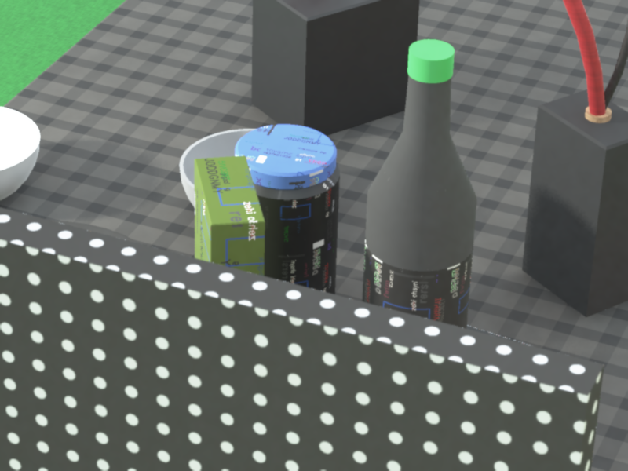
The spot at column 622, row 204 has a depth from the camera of 5.3 feet.
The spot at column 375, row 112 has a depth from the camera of 6.2 feet.
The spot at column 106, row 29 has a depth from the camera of 6.7 feet.
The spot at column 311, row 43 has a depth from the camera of 6.0 feet.
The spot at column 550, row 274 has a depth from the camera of 5.5 feet.
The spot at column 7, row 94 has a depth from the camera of 11.1 feet.
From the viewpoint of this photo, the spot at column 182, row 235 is 5.7 feet away.
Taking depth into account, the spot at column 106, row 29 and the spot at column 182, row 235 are 1.3 feet apart.
